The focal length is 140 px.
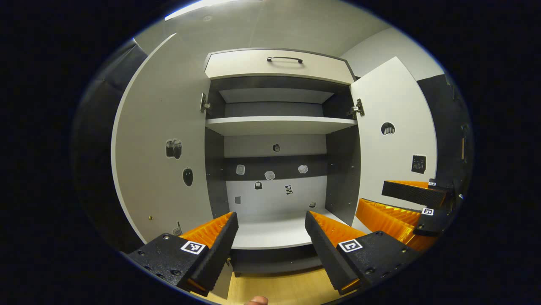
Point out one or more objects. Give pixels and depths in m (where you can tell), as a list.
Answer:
- dark curved bar handle [300, 61]: 0.307 m
- white double-door shoe cabinet [279, 127]
- small metal hinge [204, 104]: 0.319 m

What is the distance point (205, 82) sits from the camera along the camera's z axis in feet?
0.983

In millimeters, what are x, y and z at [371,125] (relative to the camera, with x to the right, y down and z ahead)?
(293, -93, 297)

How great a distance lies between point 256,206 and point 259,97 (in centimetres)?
57.8

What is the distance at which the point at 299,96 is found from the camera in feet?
1.712

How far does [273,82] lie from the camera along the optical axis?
0.373 metres

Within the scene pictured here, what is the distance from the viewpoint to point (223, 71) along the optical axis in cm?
30.5

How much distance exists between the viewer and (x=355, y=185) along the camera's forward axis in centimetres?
39.3

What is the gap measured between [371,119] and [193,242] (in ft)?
1.494

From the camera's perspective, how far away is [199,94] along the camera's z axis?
0.284m

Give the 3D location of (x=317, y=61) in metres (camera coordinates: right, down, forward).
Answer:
(0.152, -0.339, 0.317)

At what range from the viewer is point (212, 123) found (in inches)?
13.69

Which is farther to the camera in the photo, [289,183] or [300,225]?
[289,183]

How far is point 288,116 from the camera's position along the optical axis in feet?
1.164

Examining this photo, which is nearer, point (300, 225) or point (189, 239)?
point (189, 239)

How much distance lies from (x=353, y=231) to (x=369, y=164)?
329 millimetres

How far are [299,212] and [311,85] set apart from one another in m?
0.646

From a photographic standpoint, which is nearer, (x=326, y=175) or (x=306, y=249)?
(x=306, y=249)
